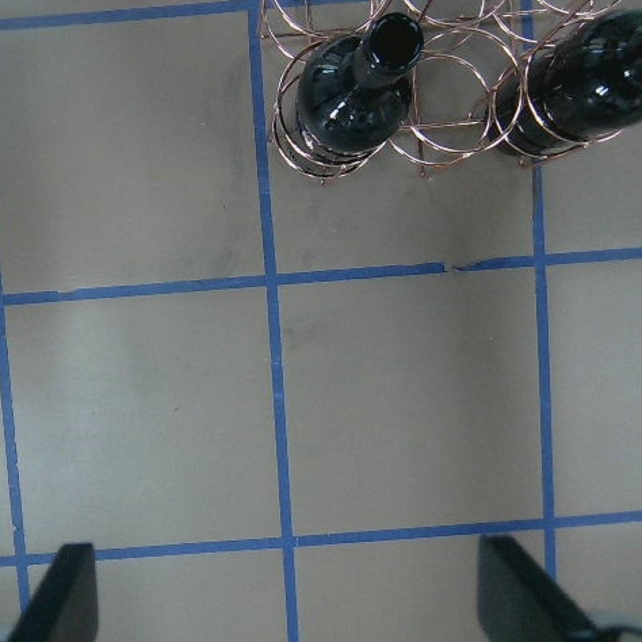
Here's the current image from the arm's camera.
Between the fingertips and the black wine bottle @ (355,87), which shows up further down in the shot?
the fingertips
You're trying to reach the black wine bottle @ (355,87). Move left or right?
right
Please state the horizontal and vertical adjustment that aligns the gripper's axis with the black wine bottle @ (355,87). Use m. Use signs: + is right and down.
[0.055, -0.172]
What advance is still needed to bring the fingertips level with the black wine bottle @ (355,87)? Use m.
0.211
